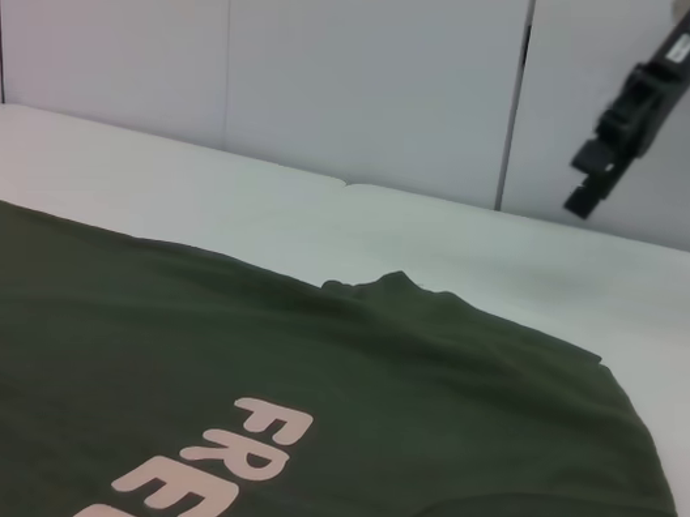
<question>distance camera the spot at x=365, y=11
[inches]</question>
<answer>33.3 in.</answer>
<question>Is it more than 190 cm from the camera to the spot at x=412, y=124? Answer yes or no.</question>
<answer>No.</answer>
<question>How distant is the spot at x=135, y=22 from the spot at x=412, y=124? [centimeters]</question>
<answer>38.5 cm.</answer>
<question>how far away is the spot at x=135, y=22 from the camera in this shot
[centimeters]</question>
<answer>99.2 cm.</answer>
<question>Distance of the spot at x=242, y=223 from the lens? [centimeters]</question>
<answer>73.0 cm.</answer>
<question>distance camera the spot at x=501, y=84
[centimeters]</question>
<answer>79.9 cm.</answer>
